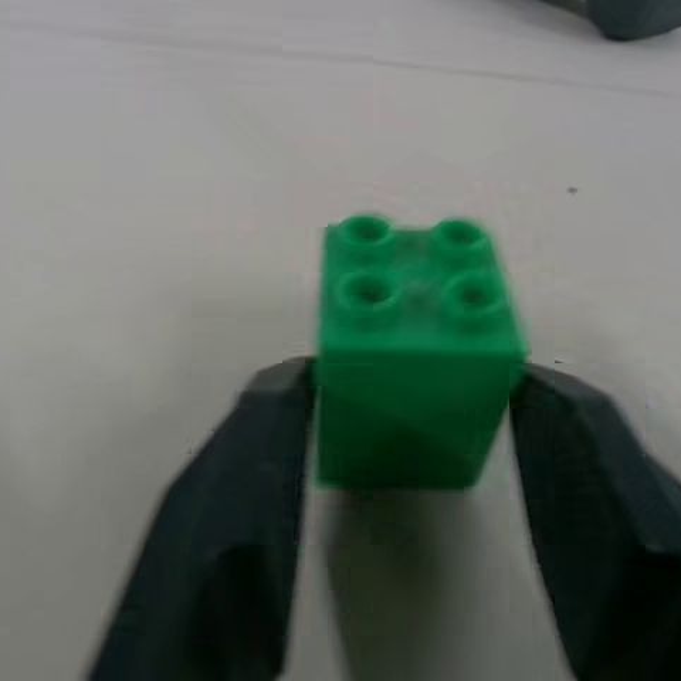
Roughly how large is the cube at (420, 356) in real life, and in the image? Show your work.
Actual span ≈ 4.8 cm
Edges: (418, 488), (423, 229)
Span in the image = √((423 − 418)² + (488 − 229)²) = 259 px
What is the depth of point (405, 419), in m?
0.094
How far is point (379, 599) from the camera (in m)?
0.089
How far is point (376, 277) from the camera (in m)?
0.092
